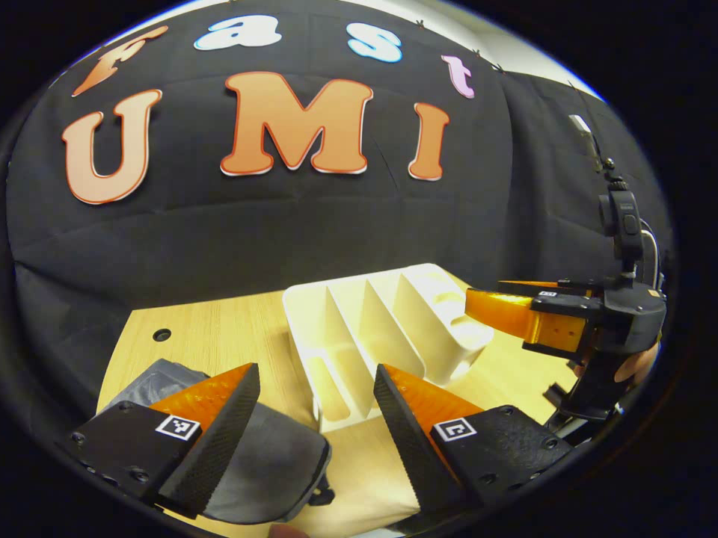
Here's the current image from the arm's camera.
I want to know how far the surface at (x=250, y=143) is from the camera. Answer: Roughly 42.3 cm.
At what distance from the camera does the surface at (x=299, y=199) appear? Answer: It's 57.0 cm away.
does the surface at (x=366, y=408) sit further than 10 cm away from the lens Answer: Yes.
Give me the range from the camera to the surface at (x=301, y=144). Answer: It's about 48.1 cm away.
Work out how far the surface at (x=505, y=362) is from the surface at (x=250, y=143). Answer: Close to 86.3 cm.
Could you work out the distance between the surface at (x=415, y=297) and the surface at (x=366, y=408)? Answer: Straight line: 25.5 cm.
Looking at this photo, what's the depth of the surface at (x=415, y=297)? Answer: It's 47.0 cm away.
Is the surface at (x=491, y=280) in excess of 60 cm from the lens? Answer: Yes.
